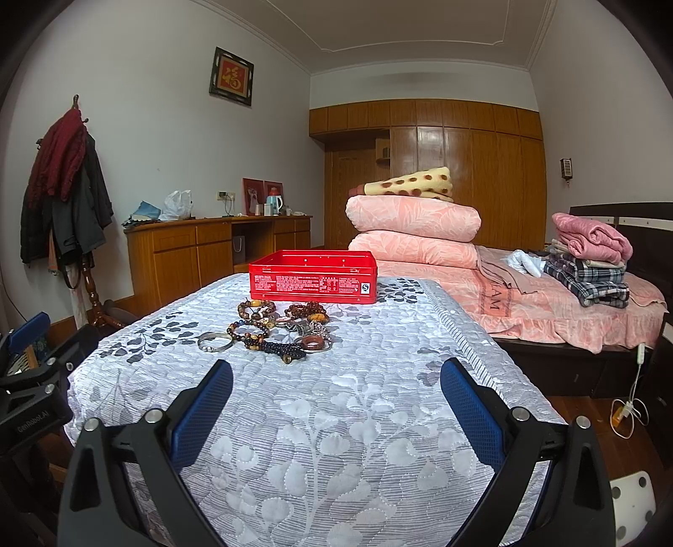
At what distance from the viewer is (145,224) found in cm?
131.9

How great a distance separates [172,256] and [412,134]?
11.055ft

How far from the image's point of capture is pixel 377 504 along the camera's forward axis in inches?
4.59

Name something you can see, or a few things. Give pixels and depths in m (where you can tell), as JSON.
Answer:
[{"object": "silver bangle", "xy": [215, 341]}, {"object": "red tin", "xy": [312, 281], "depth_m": 0.469}, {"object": "quilted counter", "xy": [337, 421], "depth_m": 0.185}]

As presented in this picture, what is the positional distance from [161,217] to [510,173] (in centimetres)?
400.3

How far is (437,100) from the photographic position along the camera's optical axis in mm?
2829

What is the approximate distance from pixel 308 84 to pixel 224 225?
3.339 m

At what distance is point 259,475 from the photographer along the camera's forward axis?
0.134 meters

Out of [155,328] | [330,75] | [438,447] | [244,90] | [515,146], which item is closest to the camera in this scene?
[438,447]

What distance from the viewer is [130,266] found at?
1.548m

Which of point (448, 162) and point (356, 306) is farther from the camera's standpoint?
point (448, 162)

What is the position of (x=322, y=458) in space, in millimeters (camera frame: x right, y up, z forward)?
(-9, -118, 150)

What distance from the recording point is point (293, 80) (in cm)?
303.3

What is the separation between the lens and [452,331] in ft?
1.146

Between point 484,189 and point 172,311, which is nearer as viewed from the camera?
point 172,311

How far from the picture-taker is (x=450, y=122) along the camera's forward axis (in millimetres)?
2861

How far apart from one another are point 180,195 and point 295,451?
1.971 meters

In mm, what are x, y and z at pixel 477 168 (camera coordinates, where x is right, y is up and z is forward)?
(1935, 1629, 2899)
